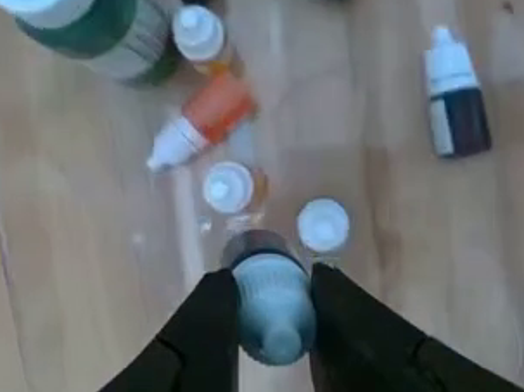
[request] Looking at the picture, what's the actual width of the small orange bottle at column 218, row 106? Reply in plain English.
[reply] To fit around the small orange bottle at column 218, row 106, the fingers should spread 1.7 centimeters.
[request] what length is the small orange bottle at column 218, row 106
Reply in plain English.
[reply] From one end to the other, the small orange bottle at column 218, row 106 is roughly 4.8 centimeters.
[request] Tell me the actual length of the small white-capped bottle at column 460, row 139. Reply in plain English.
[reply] In real life, the small white-capped bottle at column 460, row 139 is about 4.8 centimeters long.
